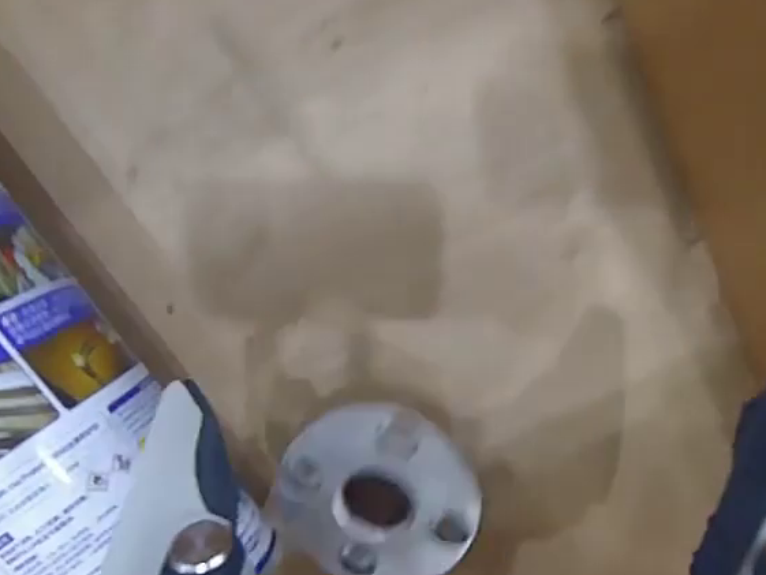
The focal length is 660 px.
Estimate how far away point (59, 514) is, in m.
0.133
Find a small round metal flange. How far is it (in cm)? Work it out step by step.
Position in the image: (380, 512)
Endpoints: (296, 438), (462, 555)
Span in the image = √((462 − 296)² + (555 − 438)²) = 203 px
True span ≈ 5.6 cm
Depth = focal length × true span ÷ span in the image = 660 × 5.6 ÷ 203 = 18.2 cm
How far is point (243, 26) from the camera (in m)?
0.162
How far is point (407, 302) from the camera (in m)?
0.185
